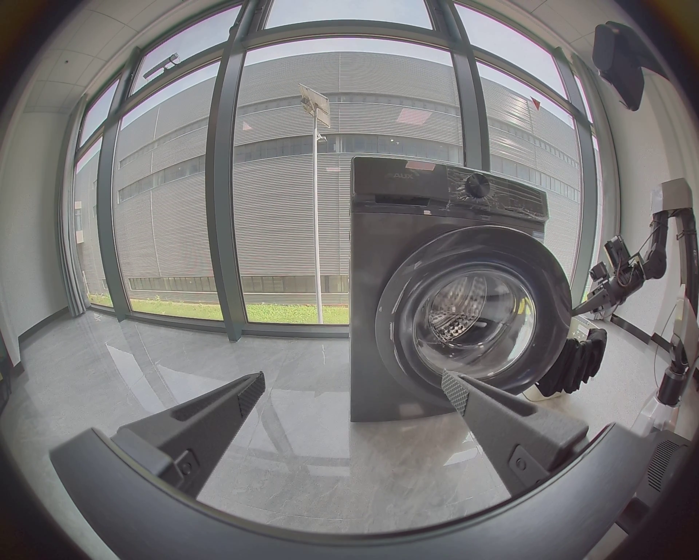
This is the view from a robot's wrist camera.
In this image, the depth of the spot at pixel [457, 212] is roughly 37.9 centimetres.
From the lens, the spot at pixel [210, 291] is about 113.7 centimetres away.
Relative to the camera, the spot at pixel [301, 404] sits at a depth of 67.9 centimetres.
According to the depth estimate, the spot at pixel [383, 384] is 52.3 centimetres from the camera.
